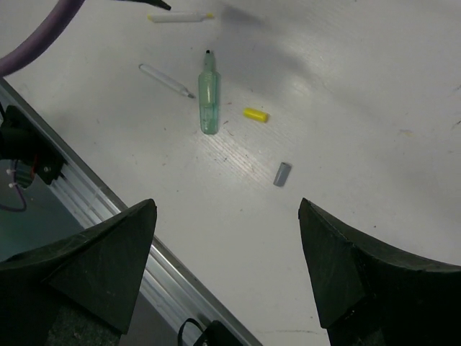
Check the distance from my fingertips to the yellow cap seen at (255, 114).
A) 36.8 centimeters B) 24.4 centimeters
B
